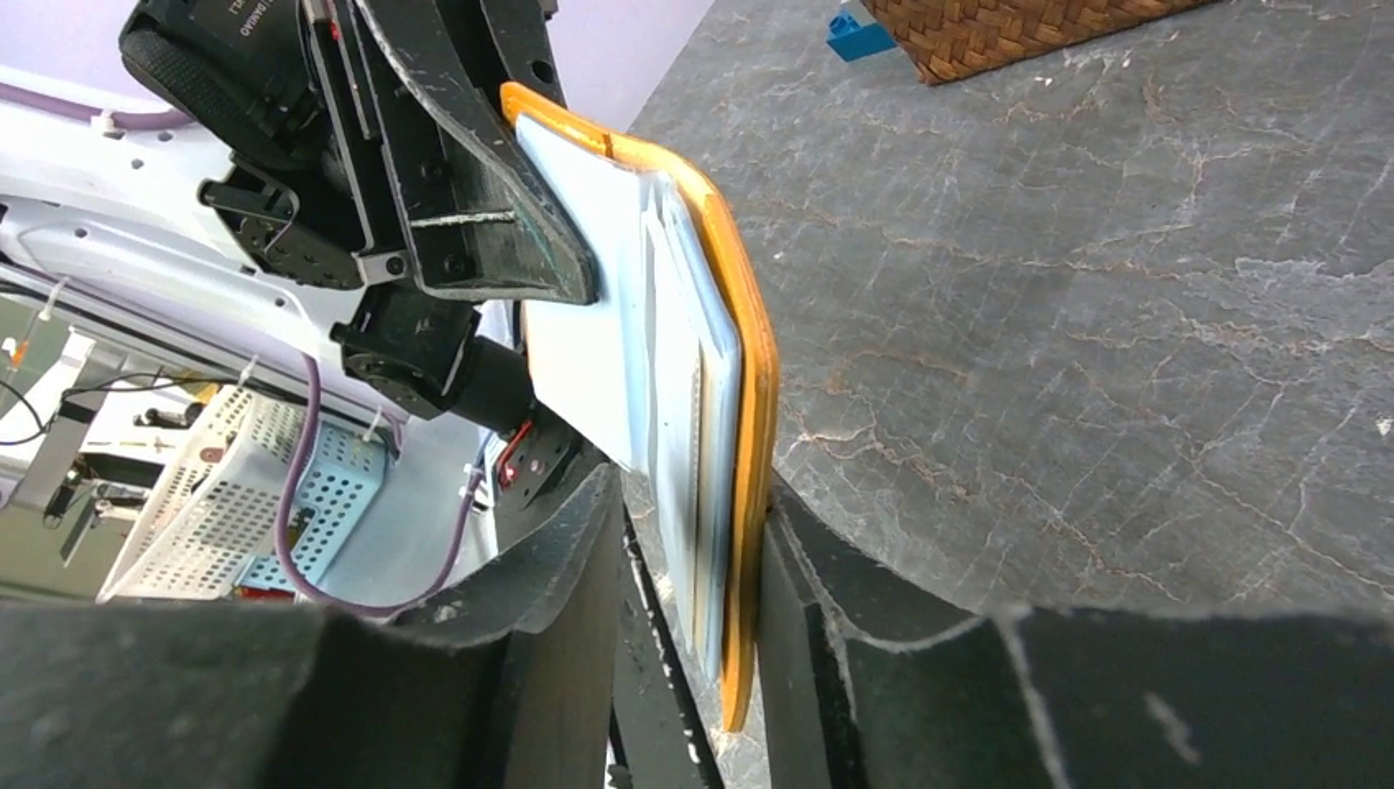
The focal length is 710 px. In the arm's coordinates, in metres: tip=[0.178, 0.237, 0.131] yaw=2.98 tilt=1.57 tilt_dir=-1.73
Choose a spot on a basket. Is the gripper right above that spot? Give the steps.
Basket: pixel (960, 36)
Where the gripper would land: (989, 625)
Offset right in the picture ~ 0.069 m, after correcting for the viewing angle (in raw pixels, the point is left of the landing spot)
Offset up in the picture ~ 0.235 m
Picture right, in the arm's axes = (cos(yaw), sin(yaw)) = (cos(2.98), sin(2.98)) = (-0.987, 0.161)
Picture up, in the arm's axes = (-sin(yaw), cos(yaw)) = (-0.161, -0.987)
Move = offset right * picture right + offset up * picture up = 0.069 * (-0.987, 0.161) + 0.235 * (-0.161, -0.987) = (-0.106, -0.221) m
New position = tip + move = (0.178, 0.237) + (-0.106, -0.221) = (0.072, 0.016) m
Length of the move = sqrt((-0.106)**2 + (-0.221)**2) = 0.245 m
Lined up (within 0.02 m)? 0.245 >= 0.02, so no
